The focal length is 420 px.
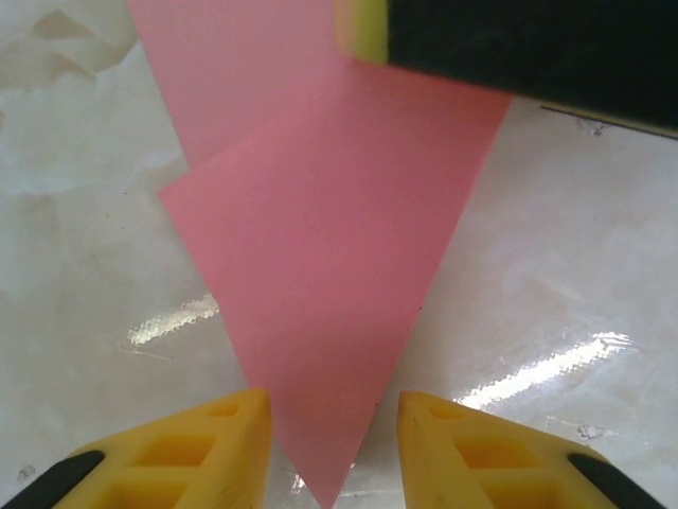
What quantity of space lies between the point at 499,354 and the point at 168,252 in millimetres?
92

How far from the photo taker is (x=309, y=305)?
0.363 ft

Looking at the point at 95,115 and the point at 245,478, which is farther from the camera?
the point at 95,115

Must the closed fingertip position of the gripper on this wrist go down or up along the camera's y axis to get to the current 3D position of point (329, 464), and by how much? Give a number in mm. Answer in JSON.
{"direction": "down", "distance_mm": 22}

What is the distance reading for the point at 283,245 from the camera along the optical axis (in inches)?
4.33

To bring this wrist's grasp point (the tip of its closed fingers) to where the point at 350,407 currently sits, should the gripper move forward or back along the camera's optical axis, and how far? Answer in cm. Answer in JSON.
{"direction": "forward", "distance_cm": 1.8}

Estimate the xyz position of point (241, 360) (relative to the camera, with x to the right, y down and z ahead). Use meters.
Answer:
(-0.024, 0.027, 0.112)

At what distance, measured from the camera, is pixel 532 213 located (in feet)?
0.35

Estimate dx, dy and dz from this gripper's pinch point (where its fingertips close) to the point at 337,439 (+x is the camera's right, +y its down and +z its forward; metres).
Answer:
(0.001, 0.015, 0.018)

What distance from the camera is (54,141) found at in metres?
0.11

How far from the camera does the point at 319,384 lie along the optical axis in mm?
112

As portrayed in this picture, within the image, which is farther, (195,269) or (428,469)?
(195,269)

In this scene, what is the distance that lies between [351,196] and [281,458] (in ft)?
0.24

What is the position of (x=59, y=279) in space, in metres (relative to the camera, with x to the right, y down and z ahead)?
(-0.074, 0.006, 0.112)

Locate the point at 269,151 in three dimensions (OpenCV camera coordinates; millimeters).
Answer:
(-16, -28, 109)

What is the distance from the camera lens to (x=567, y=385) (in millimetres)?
110

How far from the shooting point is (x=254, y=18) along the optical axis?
0.11m

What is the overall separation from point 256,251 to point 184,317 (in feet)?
0.09

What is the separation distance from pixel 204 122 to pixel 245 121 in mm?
11

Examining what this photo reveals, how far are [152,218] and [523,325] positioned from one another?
10.2cm

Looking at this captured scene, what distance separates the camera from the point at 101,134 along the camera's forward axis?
0.11 m

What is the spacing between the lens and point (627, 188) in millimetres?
107

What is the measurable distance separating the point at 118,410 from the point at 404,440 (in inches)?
3.09

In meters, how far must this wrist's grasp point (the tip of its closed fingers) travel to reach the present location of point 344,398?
0.02
